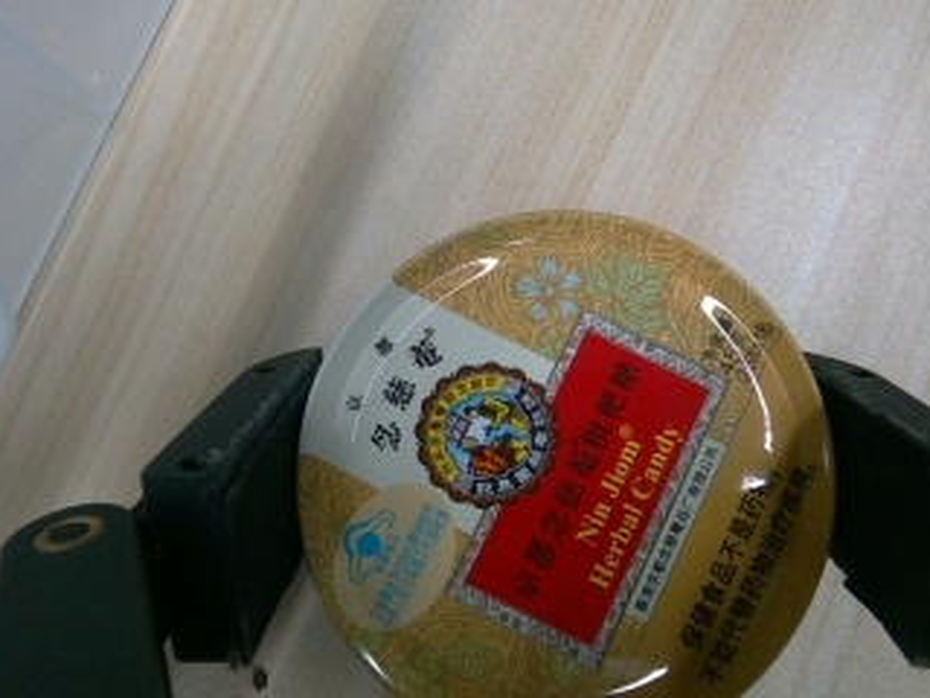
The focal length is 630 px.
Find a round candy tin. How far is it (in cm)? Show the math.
Pixel: (568, 475)
Endpoints: (303, 453), (829, 453)
Size in the image = 829 - 303 = 526 px
Actual size ≈ 6.6 cm
Depth = focal length * actual size / size in the image = 630 * 6.6 / 526 = 7.9 cm
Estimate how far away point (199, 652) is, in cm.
7.1
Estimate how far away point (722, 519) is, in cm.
7.6
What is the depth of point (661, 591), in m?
0.076
